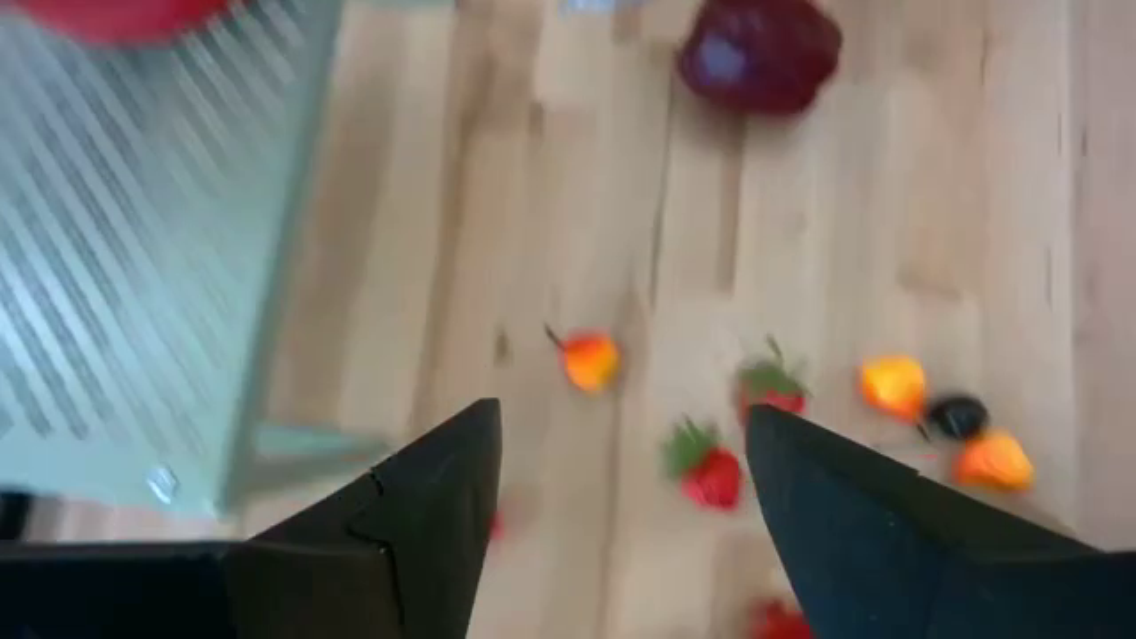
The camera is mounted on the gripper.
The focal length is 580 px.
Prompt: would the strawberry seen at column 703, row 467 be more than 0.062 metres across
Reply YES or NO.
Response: NO

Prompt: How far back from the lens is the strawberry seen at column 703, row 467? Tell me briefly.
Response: Roughly 0.293 metres.

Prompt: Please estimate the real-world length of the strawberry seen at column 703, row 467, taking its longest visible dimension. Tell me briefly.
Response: Roughly 0.048 metres at its longest.

